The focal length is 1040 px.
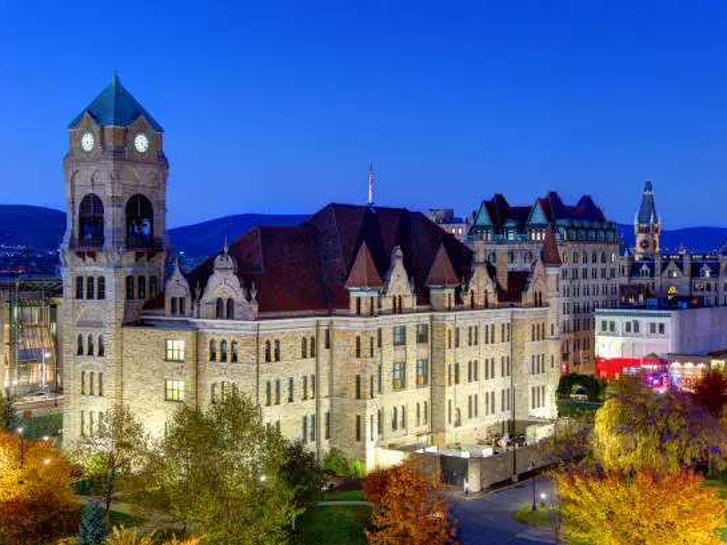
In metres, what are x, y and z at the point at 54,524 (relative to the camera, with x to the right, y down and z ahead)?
(-19.27, 15.70, 64.44)

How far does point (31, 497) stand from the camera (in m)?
63.2

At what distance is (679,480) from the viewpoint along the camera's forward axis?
194 feet

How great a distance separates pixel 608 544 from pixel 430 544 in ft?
36.5

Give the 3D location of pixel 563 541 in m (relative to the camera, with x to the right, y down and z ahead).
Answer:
(12.75, 17.18, 66.04)

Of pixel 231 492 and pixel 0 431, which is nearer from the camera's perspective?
pixel 231 492

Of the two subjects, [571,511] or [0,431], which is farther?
[0,431]

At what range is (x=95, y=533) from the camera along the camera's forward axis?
58450 millimetres

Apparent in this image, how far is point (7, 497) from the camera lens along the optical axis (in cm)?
6209

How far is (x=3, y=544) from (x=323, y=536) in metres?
19.9

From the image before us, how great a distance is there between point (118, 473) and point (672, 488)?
38.8 meters

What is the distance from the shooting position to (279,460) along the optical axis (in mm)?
64483

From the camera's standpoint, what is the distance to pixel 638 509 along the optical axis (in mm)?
56829

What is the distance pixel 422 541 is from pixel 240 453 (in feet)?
40.6

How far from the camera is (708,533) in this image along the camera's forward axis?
57.0m

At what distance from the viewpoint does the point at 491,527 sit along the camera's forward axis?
71.1 m

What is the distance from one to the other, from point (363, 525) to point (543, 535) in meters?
12.0

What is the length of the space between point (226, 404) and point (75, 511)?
1223 centimetres

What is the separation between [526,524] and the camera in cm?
7185

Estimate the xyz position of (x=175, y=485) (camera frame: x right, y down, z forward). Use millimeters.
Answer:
(-11345, 12877, 62431)

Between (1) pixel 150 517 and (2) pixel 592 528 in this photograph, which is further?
(1) pixel 150 517
